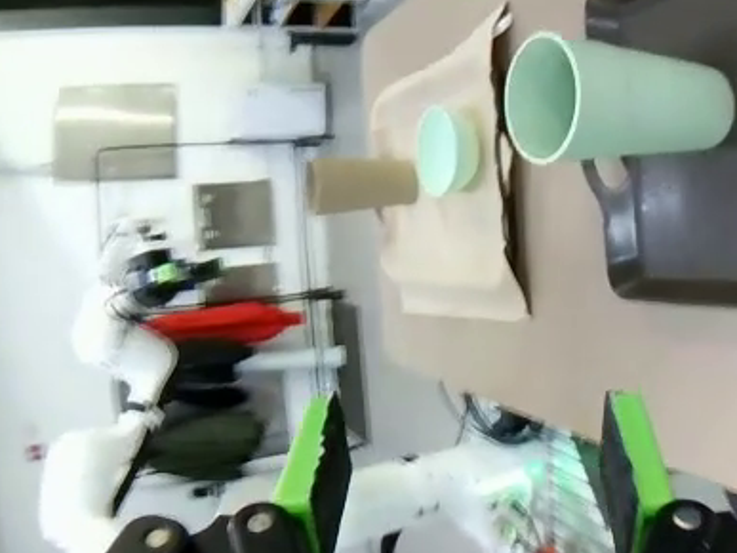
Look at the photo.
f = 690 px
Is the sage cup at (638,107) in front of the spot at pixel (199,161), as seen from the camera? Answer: yes
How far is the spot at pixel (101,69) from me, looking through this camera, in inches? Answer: approx. 171.6 inches
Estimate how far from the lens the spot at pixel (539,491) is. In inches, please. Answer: approx. 41.0 inches
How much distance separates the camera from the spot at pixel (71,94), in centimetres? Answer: approx. 430.1 centimetres
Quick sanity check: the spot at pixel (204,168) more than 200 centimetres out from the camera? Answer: yes
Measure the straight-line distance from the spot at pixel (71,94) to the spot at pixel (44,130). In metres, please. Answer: approx. 0.301 metres
